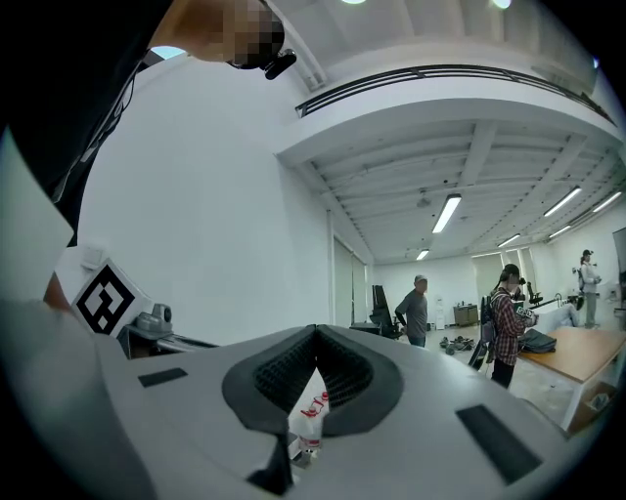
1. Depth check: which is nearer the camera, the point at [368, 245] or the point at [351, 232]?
the point at [351, 232]
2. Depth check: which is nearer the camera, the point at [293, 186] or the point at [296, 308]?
the point at [296, 308]
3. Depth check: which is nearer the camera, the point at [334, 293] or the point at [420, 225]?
the point at [334, 293]
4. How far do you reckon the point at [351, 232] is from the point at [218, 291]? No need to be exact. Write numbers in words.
two hundred sixty-nine centimetres
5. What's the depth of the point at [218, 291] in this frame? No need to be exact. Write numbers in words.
sixty-four centimetres
